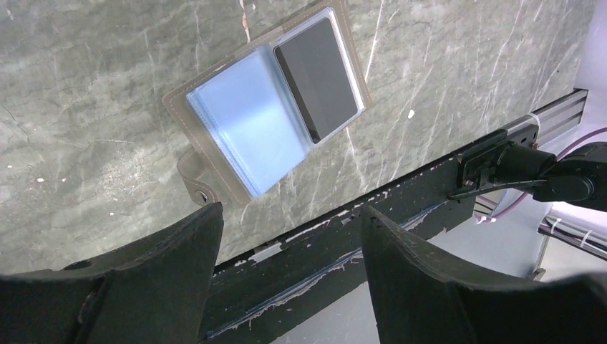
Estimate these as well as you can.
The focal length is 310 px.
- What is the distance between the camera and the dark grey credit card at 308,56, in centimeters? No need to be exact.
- 24 centimeters
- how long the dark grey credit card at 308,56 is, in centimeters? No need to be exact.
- 8 centimeters
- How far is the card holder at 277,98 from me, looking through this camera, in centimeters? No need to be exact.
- 23 centimeters
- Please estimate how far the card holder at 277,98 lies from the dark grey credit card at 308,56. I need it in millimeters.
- 41 millimeters
